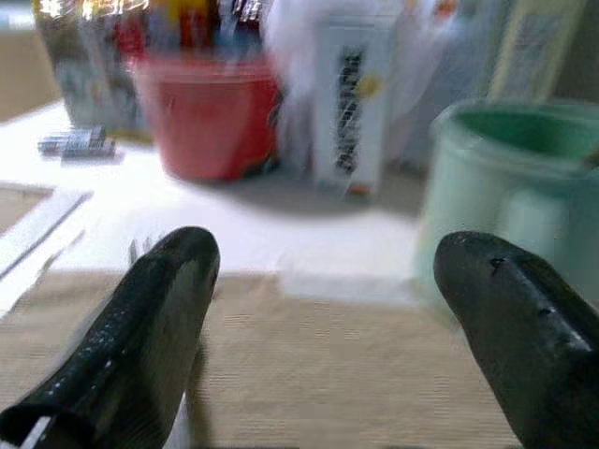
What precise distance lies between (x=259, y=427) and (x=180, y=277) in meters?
0.078

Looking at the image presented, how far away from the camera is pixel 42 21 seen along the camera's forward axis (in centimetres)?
34.3

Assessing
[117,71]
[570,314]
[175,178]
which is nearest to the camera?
[570,314]

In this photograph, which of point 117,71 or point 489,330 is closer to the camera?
point 489,330

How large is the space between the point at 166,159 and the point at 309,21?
15.2 cm

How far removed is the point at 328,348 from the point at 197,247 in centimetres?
8.8

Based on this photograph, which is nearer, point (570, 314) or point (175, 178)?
point (570, 314)

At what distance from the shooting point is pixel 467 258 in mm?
86

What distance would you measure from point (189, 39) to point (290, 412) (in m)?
0.327

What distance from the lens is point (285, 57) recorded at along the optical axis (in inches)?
9.43

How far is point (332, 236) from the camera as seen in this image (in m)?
0.229

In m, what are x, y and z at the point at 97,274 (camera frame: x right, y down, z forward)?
(-0.104, 0.028, 0.194)

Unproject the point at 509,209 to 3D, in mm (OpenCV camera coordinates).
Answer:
(68, -3, 121)

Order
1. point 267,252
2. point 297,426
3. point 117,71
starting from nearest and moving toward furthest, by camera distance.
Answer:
1. point 297,426
2. point 267,252
3. point 117,71

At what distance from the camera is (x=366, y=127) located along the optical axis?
238mm

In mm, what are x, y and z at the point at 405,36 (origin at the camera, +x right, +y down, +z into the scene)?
(63, -108, 220)

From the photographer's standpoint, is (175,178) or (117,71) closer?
(175,178)

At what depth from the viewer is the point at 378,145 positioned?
242 mm

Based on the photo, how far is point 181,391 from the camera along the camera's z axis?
75 millimetres

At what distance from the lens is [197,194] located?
0.911ft

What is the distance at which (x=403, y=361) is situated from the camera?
0.486 ft

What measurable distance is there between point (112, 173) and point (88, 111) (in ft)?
0.370

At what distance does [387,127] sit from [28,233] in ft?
0.756
